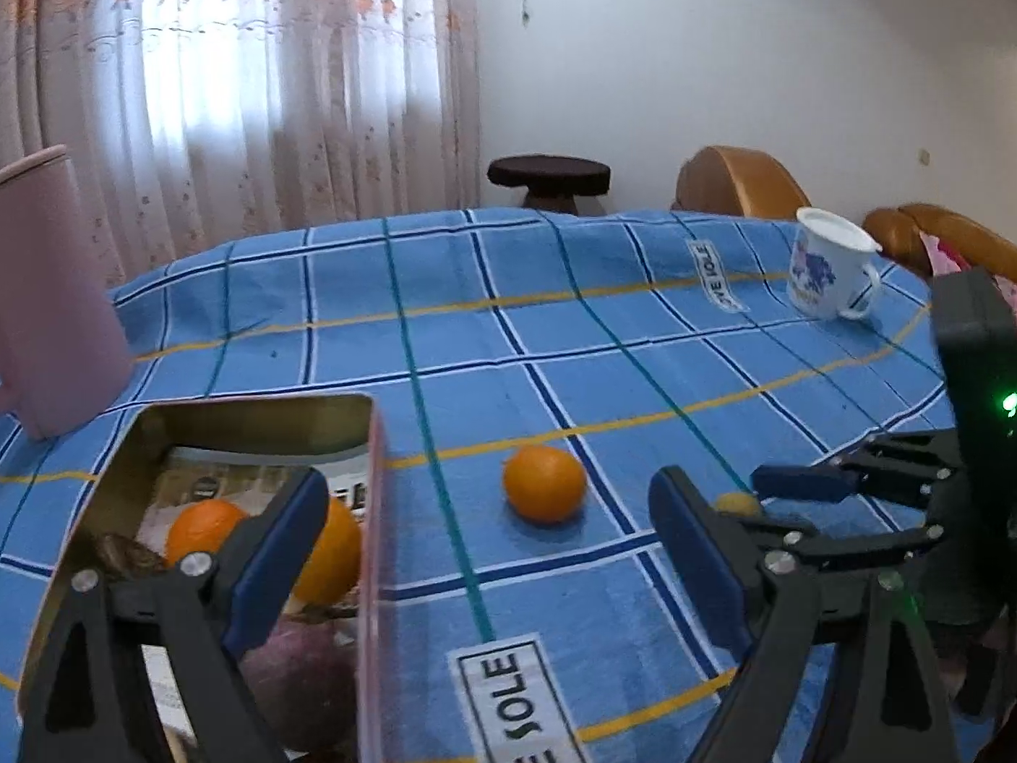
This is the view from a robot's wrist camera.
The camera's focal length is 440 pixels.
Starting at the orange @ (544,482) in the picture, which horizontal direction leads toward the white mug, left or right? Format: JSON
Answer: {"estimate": "right"}
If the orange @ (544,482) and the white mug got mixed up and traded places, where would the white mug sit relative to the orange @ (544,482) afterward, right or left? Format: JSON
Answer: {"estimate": "left"}
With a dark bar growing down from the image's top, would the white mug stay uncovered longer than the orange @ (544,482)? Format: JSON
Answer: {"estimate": "no"}
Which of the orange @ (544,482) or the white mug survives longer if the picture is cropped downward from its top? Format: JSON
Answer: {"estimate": "the orange"}
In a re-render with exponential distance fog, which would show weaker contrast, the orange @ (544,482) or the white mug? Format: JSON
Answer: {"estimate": "the white mug"}
